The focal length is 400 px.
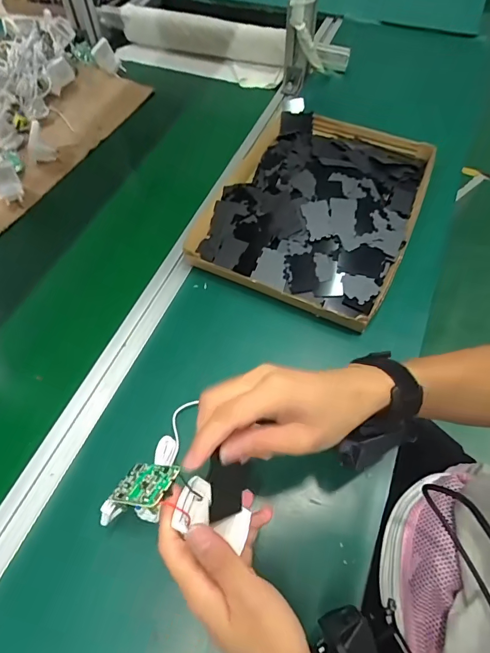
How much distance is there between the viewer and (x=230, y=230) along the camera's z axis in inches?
21.11

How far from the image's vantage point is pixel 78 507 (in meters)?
0.456

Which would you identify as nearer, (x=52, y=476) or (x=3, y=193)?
(x=52, y=476)

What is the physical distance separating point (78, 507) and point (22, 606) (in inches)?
3.89

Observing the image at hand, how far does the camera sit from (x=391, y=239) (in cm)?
50.5

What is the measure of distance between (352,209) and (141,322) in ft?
1.001

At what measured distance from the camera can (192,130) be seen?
0.993 meters

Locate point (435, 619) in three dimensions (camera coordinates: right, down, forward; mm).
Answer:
(193, 297, 405)

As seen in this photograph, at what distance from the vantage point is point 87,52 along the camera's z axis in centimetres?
79.0

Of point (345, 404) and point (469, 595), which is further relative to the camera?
point (469, 595)

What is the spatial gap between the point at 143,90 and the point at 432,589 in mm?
872

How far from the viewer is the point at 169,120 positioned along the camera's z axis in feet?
3.220

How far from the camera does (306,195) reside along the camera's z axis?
527mm

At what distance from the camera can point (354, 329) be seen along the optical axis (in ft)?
1.548

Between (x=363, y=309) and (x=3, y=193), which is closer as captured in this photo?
(x=363, y=309)

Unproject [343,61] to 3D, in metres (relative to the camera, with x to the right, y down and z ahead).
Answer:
(0.183, -0.495, 0.745)

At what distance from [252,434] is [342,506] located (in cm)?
17.8

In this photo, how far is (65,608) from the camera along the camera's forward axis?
0.400 meters

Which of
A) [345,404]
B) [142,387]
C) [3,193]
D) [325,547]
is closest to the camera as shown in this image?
[345,404]

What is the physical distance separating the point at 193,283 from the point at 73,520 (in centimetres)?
30.7

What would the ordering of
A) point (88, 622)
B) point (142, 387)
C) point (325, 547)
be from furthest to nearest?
1. point (142, 387)
2. point (88, 622)
3. point (325, 547)

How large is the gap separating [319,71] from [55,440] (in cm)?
74.4

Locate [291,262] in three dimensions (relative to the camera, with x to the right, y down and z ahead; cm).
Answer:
(5.8, -8.1, 50.5)
